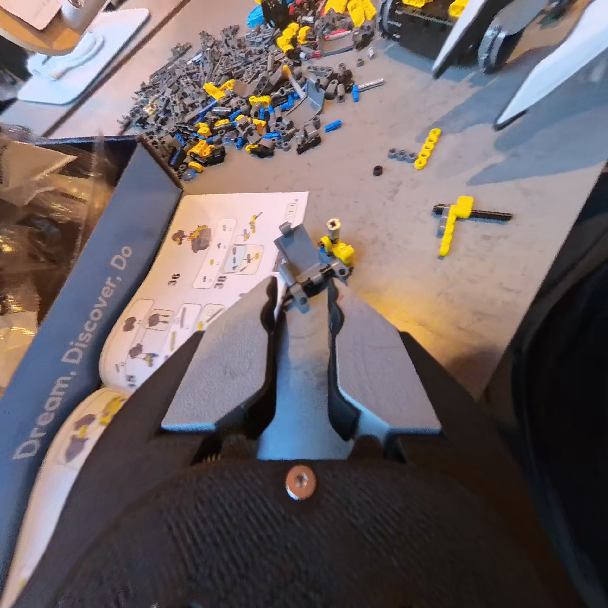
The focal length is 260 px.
Which lies at a shorter distance from the camera: the point at x=368, y=342 or the open instruction booklet near x=230, y=246? Reply in plain English.
Closer: the point at x=368, y=342

Please estimate how far the point at x=598, y=151 lies from the open instruction booklet near x=230, y=246. Reply in plain English.
The distance is about 10.6 in.

Q: distance between the point at x=297, y=52 and the point at x=500, y=97? Reply in plain English.
Approximately 8.4 in.

Which of the point at x=500, y=97 and the point at x=598, y=151 is at the greater distance from the camera? Reply in plain English.
The point at x=500, y=97 sits farther back.

If you measured straight from the point at x=70, y=212 to the point at x=164, y=287 with a ruler, what would you get? Reply in plain English.
That's roughly 3.9 in.

Give me the range from the camera to the point at x=297, y=52. Reply in plain English.
Somewhere near 11.1 in.

